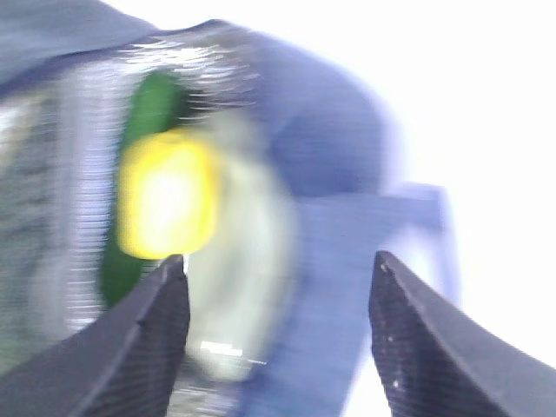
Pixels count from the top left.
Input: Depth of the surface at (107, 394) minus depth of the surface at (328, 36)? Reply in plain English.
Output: Around -21.3 cm, I think.
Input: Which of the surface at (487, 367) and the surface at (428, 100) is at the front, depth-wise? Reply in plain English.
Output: the surface at (487, 367)
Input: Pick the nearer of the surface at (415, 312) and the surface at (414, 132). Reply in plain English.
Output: Closer: the surface at (415, 312)
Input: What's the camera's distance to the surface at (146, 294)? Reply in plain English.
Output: Somewhere near 9.6 cm.
